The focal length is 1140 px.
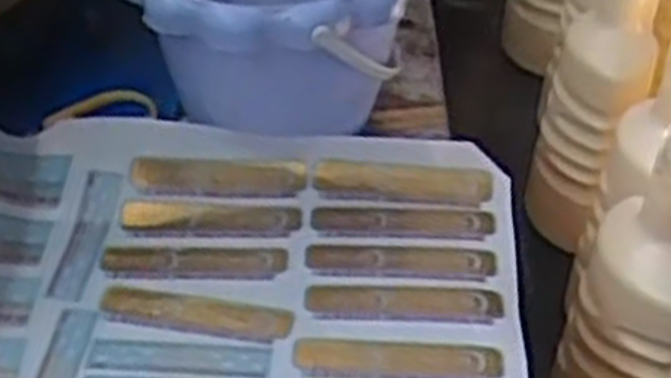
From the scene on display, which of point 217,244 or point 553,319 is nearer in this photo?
point 217,244

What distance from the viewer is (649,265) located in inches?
26.35

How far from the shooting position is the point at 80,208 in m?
0.594

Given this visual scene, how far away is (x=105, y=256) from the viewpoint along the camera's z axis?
1.872 feet

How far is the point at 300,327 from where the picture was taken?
537 mm

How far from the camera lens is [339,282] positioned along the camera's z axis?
562 mm

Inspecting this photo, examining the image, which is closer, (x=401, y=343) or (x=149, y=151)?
(x=401, y=343)

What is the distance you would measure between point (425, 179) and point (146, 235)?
0.150 metres

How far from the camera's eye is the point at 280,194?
23.78 inches

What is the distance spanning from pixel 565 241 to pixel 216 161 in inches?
17.14

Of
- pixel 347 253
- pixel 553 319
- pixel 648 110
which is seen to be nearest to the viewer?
pixel 347 253

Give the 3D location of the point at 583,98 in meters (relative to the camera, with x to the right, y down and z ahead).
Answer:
(0.185, -0.068, 0.870)

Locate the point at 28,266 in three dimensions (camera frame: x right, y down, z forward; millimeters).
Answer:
(-153, 39, 565)

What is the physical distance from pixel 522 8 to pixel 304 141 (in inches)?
23.46

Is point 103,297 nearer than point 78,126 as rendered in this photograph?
Yes

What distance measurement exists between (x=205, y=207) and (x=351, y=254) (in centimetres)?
8.2

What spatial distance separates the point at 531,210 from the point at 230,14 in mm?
492

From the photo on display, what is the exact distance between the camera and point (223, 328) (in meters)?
0.536

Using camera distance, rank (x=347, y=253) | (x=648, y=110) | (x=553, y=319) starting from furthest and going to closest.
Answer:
1. (x=553, y=319)
2. (x=648, y=110)
3. (x=347, y=253)

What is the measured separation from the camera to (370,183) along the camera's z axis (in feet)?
2.002

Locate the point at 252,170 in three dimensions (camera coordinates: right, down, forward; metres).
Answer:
(-0.044, -0.010, 0.606)

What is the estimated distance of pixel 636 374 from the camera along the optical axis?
0.705 m

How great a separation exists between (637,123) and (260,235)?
344 mm
